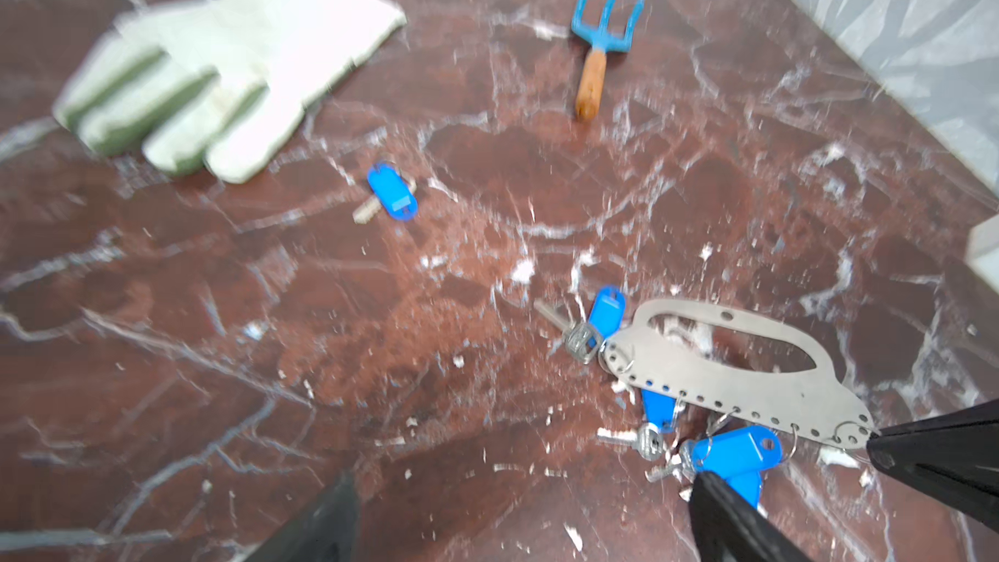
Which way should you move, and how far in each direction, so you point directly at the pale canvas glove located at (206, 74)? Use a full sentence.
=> You point straight at the pale canvas glove located at (206, 74) after moving 9.5 in to the left and 3.7 in up.
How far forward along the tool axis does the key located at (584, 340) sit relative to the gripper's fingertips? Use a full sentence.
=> The along-axis distance from the fingertips to the key located at (584, 340) works out to 5.9 in.
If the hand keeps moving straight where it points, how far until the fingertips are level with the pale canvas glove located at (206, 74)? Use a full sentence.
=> Counting only the direction the gripper points, the pale canvas glove located at (206, 74) is ahead of the jaw tips by 10.1 in.
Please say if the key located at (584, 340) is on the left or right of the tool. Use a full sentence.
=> Horizontally, the key located at (584, 340) is offset from the gripper to the right.
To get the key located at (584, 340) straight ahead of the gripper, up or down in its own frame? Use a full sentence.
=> For pointing at the key located at (584, 340), the required vertical shift in the gripper's own frame is down.
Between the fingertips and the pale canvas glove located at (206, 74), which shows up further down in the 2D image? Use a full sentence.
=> In the 2D image, the fingertips appear further down.
